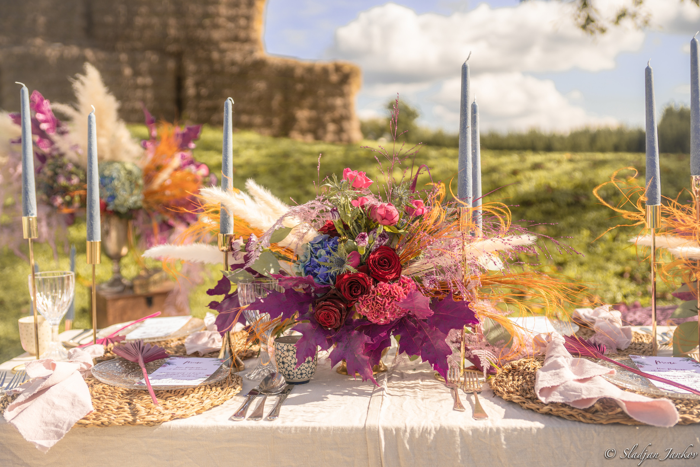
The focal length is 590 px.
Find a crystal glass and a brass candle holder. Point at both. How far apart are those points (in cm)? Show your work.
Crystal glass: pixel (258, 321), depth: about 115.3 cm
Brass candle holder: pixel (653, 227), depth: about 119.7 cm
Gap in the image plane: about 82.0 cm
Depth gap = 119.7 - 115.3 = 4.4 cm
Total distance = sqrt(gap in the image plane^2 + depth gap^2) = sqrt(82.0^2 + 4.4^2) = 82.1 cm
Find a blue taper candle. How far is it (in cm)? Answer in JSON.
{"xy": [465, 140], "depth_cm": 112.9}
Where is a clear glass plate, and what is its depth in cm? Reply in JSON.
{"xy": [135, 374], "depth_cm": 117.8}
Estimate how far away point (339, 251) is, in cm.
109.7
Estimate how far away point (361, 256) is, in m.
1.103
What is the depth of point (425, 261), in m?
1.137
